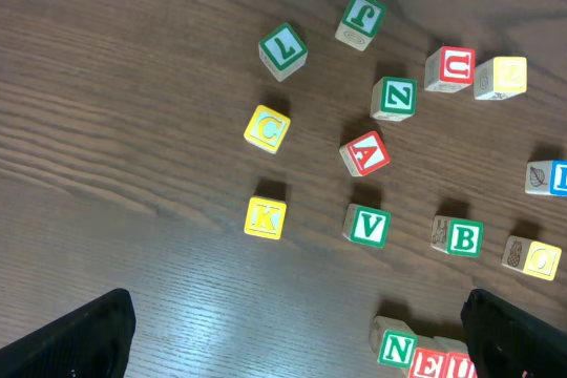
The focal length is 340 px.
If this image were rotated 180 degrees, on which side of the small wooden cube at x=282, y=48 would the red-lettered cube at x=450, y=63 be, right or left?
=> left
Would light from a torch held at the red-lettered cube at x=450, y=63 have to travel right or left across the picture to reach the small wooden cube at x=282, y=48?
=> left
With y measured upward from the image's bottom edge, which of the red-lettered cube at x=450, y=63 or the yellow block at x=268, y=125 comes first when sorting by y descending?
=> the red-lettered cube
